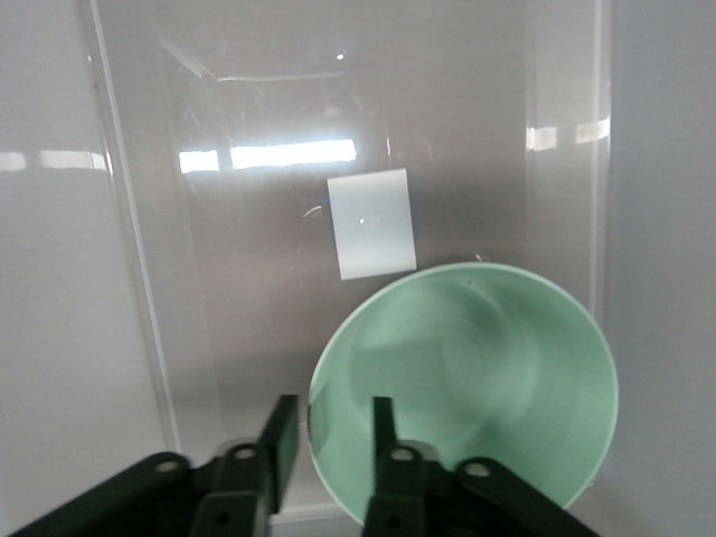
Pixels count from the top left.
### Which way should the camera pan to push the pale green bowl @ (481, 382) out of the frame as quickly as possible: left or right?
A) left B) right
A

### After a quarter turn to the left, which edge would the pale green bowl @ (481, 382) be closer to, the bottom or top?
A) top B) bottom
A

